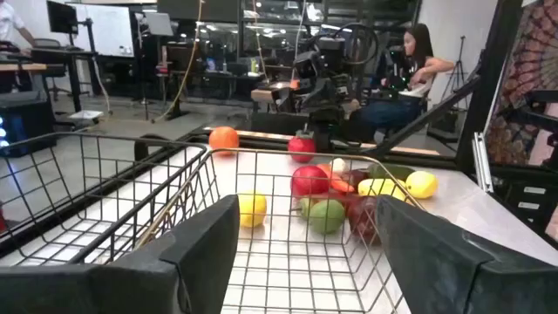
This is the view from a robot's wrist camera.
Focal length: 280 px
(1) Is the lemon at (253, 201) located on the left relative to the gripper in this image? Yes or no?
Solution: Yes.
(2) How far is the lemon at (253, 201) from where the picture was taken? Roughly is fine.
Solution: Approx. 16 inches.
(3) The gripper must shift which way to line up with the red fruit at (310, 181), left or right?
Solution: Right.
(4) Determine the axial distance between the fingertips and the red fruit at (310, 181). Roughly is fine.
Solution: Approx. 12 inches.
